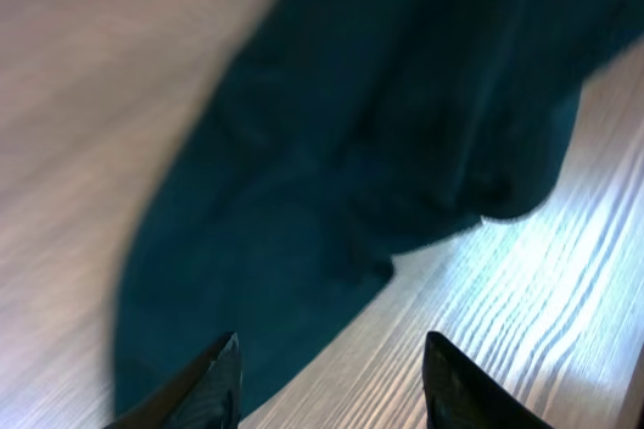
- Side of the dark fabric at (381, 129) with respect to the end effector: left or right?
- right
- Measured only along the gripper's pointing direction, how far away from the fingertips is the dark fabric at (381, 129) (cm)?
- about 26.8cm
